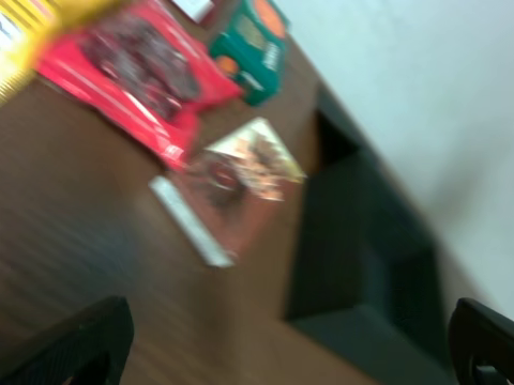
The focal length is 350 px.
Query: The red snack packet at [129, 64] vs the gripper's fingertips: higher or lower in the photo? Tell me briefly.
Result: In the photo, the red snack packet at [129, 64] appears higher than the gripper's fingertips.
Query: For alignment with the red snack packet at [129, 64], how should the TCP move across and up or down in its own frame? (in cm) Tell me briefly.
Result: Shift 10.7 centimetres left and 4.7 centimetres up.
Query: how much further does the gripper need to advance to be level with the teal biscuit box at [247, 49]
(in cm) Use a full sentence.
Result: The axial distance from the jaws to the teal biscuit box at [247, 49] is 30.1 centimetres.
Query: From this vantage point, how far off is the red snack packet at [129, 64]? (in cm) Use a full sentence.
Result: Measured from the camera, the red snack packet at [129, 64] is 23.4 centimetres away.
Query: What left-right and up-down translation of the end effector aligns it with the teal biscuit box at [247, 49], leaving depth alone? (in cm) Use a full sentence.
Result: Aligning the claw with the teal biscuit box at [247, 49] in the tool frame takes 3.9 centimetres left and 4.8 centimetres up.
